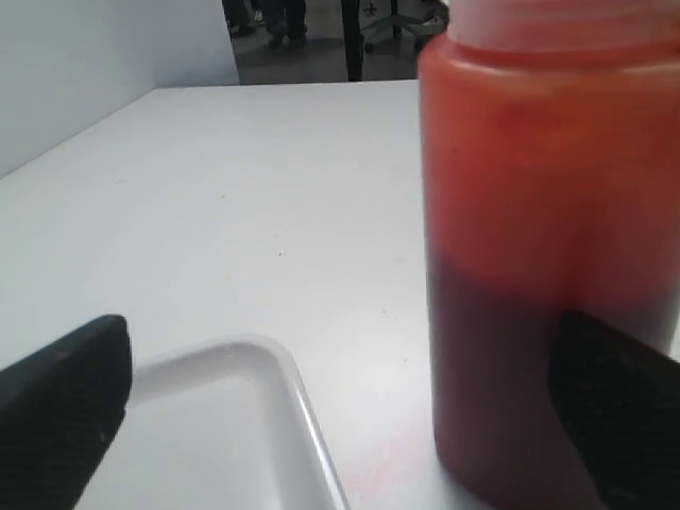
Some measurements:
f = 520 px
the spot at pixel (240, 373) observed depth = 24.0 centimetres
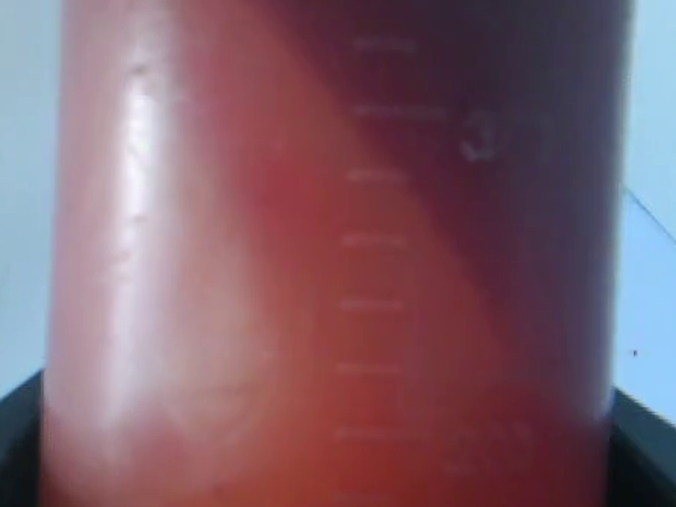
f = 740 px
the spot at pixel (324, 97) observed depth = 7.0 centimetres
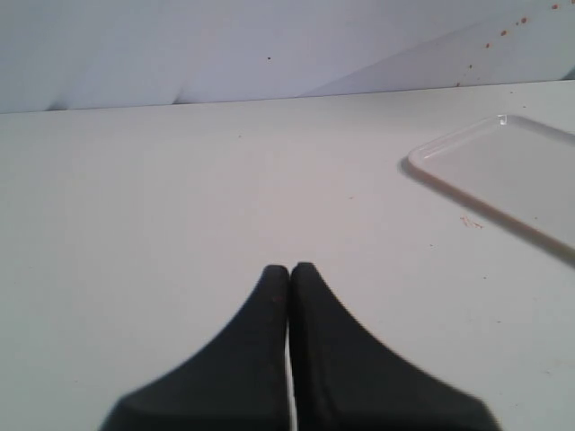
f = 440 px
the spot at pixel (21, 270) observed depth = 39.1 centimetres
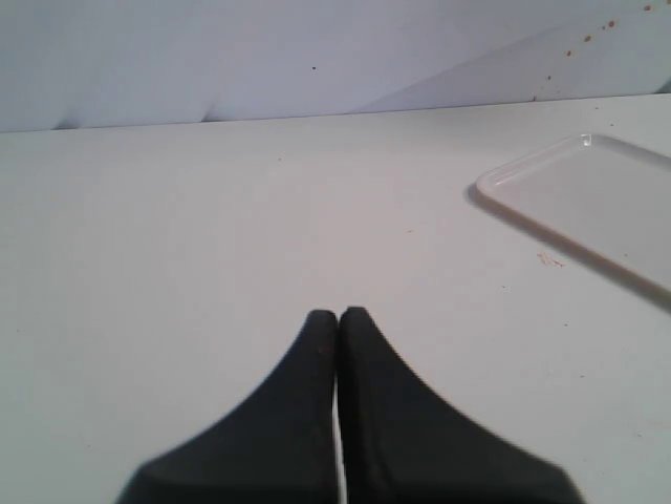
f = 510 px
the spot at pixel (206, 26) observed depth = 59.5 centimetres
